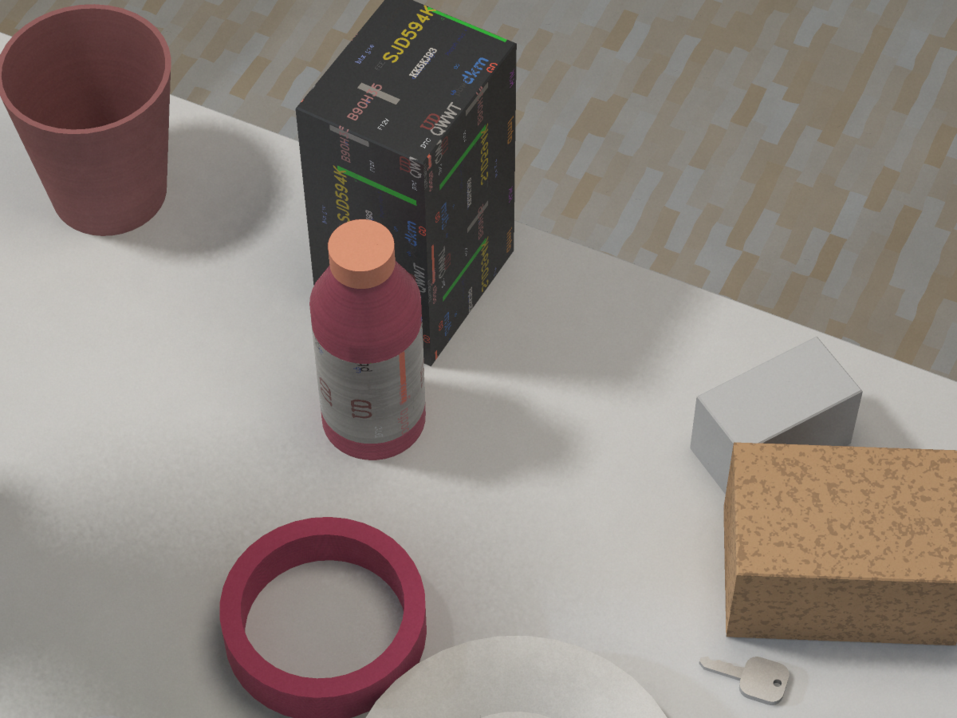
### Tell me the distance from the viewpoint to the cup at column 91, row 90.
122.9 cm

### Estimate the distance that separates the key at column 754, row 677 and the cup at column 91, row 90.
47.0 cm

### camera to the bottle at column 368, row 345 distance pls
106.6 cm

### What's the camera depth reading for the box at column 777, row 407?
110.5 cm

### What is the distance between the camera and the key at column 754, row 677?
107.0 cm

